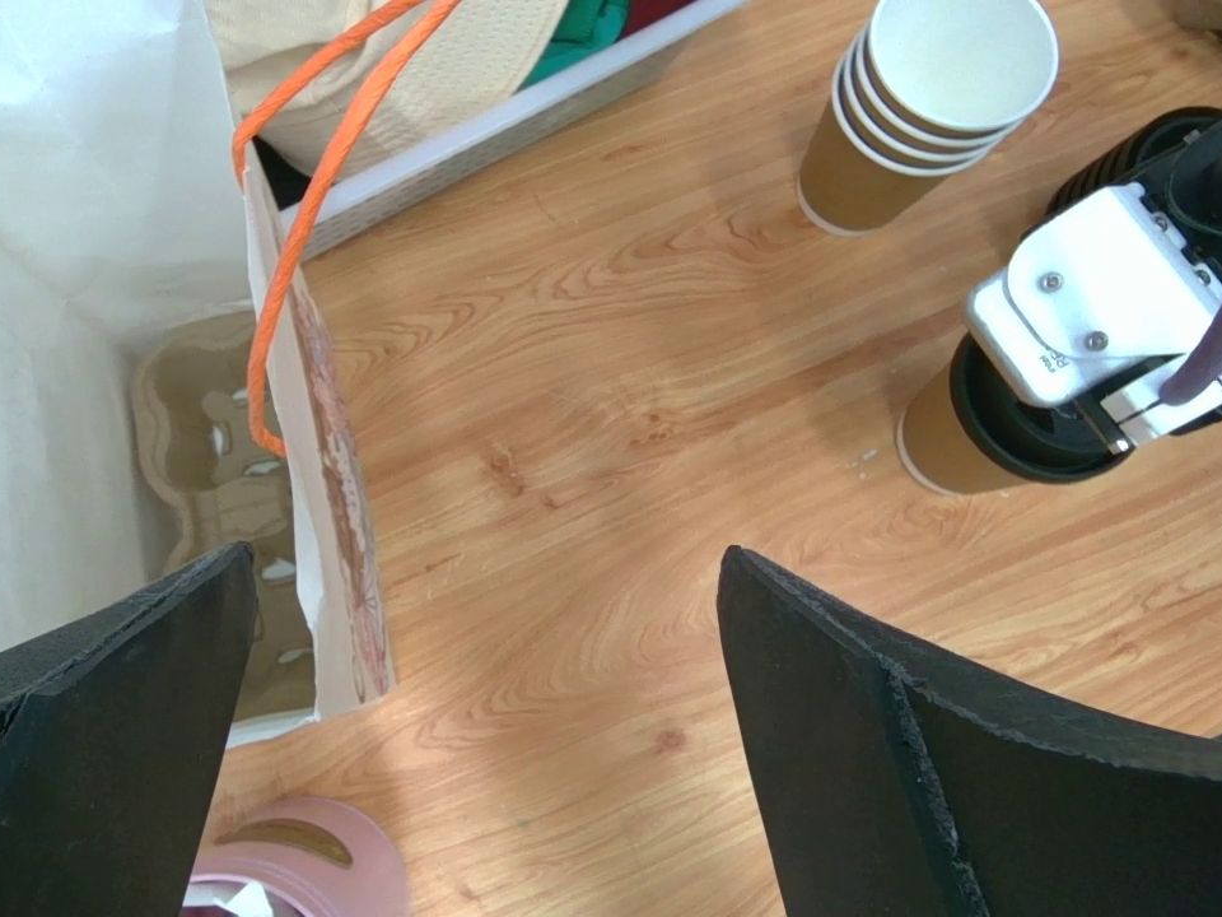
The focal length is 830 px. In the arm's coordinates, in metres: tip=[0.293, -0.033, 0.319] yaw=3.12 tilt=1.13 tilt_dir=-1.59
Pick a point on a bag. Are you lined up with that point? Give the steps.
Bag: at (4, 148)
Where the gripper would land if lowered vertically: (495, 646)
Offset right in the picture ≈ -0.165 m
Offset up in the picture ≈ 0.152 m
Picture right, in the arm's axes = (cos(yaw), sin(yaw)) = (cos(3.12), sin(3.12)) = (-1.000, 0.022)
Picture up, in the arm's axes = (-sin(yaw), cos(yaw)) = (-0.022, -1.000)
Move = offset right × picture right + offset up × picture up = -0.165 × (-1.000, 0.022) + 0.152 × (-0.022, -1.000) = (0.162, -0.156) m
Target = tip + move = (0.293, -0.033) + (0.162, -0.156) = (0.455, -0.189) m
Length of the move = √(0.162² + (-0.156)²) = 0.225 m
Lined up (within 0.02 m)? 0.225 ≥ 0.02, so no
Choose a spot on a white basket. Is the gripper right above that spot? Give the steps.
White basket: at (383, 186)
Where the gripper would land if lowered vertically: (495, 646)
Offset right in the picture ≈ -0.055 m
Offset up in the picture ≈ 0.210 m
Picture right, in the arm's axes = (cos(yaw), sin(yaw)) = (cos(3.12), sin(3.12)) = (-1.000, 0.022)
Picture up, in the arm's axes = (-sin(yaw), cos(yaw)) = (-0.022, -1.000)
Move = offset right × picture right + offset up × picture up = -0.055 × (-1.000, 0.022) + 0.210 × (-0.022, -1.000) = (0.050, -0.211) m
Target = tip + move = (0.293, -0.033) + (0.050, -0.211) = (0.343, -0.244) m
Length of the move = √(0.050² + (-0.211)²) = 0.217 m
Lined up (within 0.02 m)? 0.217 ≥ 0.02, so no
